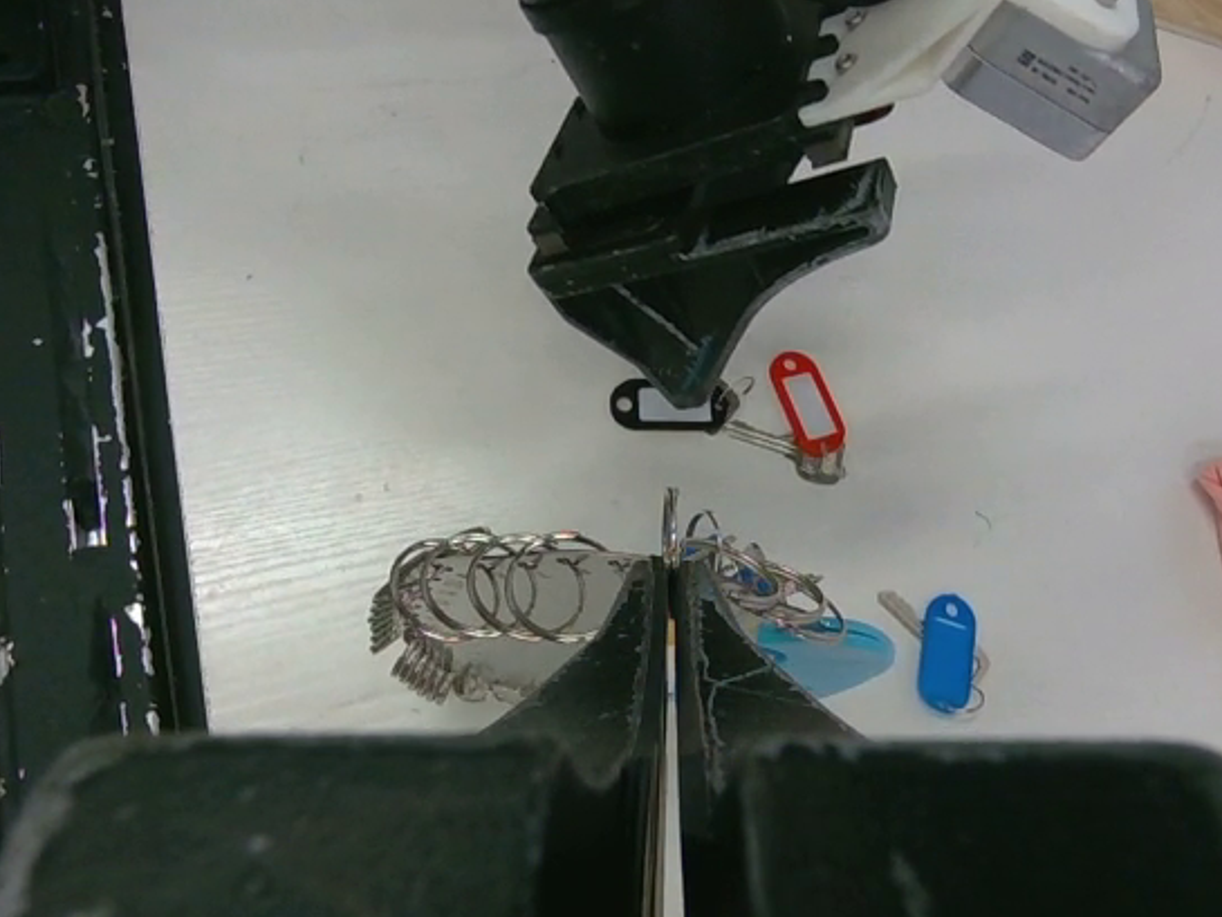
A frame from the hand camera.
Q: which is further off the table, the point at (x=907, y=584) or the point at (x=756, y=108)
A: point at (x=756, y=108)
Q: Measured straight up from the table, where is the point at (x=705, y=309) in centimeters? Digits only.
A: 10.0
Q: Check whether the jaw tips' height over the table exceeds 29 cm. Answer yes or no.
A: no
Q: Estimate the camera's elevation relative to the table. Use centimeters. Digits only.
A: 32.1
